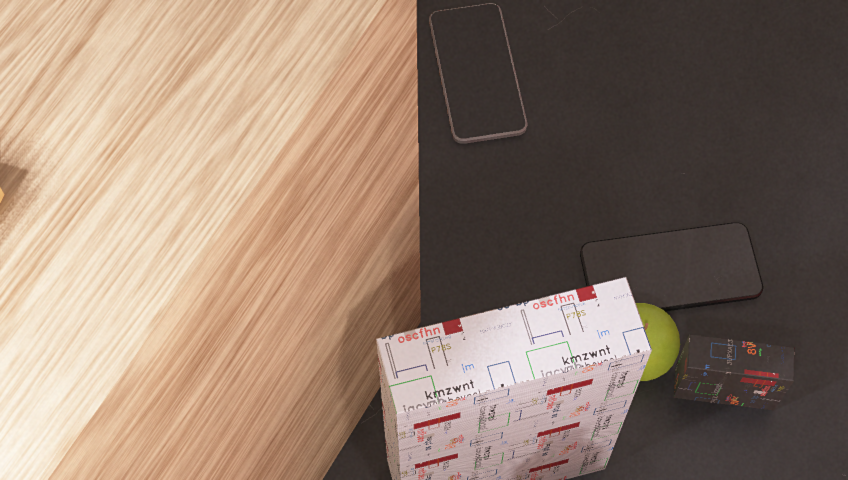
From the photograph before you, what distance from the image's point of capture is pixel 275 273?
0.85 metres

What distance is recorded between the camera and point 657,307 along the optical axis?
1.25 metres

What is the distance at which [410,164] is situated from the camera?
3.314 feet

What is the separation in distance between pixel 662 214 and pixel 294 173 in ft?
2.06

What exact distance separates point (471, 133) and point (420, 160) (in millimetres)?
56

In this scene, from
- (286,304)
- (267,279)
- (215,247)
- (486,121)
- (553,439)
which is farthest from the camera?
(486,121)

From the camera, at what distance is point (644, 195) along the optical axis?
1356 millimetres

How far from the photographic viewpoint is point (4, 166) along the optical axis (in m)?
0.75

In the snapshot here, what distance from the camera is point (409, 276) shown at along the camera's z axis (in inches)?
46.21

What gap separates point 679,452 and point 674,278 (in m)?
0.16

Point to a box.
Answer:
[734,372]

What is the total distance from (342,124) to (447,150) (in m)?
0.55

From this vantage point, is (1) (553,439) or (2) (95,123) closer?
(2) (95,123)

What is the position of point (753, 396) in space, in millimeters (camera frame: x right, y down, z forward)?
(286, 136, 1239)

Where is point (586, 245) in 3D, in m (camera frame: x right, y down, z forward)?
(0.151, 0.005, 1.325)

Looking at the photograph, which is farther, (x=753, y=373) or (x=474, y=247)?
(x=474, y=247)

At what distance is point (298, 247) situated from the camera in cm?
86.5

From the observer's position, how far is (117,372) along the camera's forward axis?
0.70 metres
